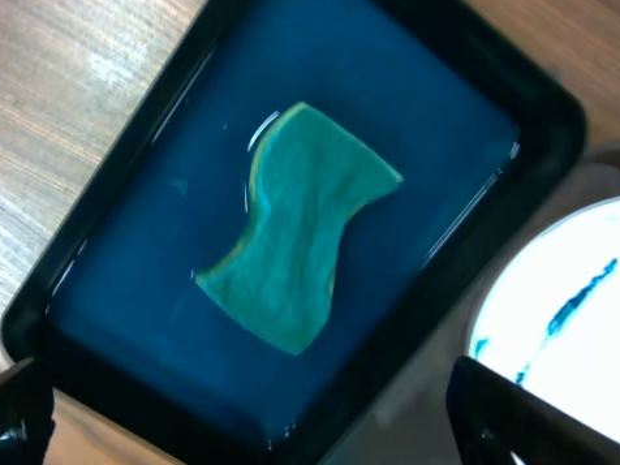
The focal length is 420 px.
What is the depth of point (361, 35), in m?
0.225
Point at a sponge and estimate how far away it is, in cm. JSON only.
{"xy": [318, 172], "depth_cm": 20.8}
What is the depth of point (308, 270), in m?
0.219
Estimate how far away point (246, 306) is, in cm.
22.5
